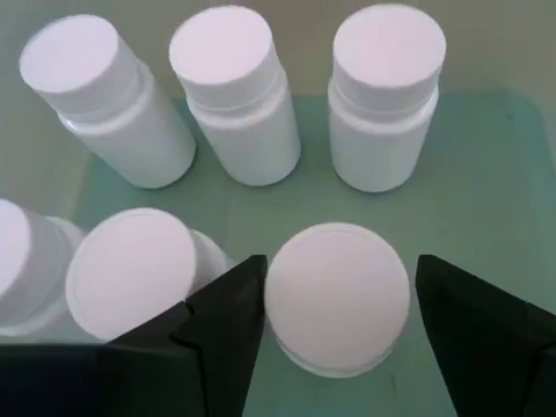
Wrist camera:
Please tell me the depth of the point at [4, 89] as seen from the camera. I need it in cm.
About 24.3 cm.
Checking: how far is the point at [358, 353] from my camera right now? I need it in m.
0.083 m.
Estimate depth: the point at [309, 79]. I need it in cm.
About 20.4 cm from the camera.
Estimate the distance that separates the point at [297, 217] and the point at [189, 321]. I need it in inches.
Around 4.3 in.
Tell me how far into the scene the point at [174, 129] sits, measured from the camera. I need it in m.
It's 0.169 m away.
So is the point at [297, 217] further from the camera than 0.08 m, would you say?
Yes
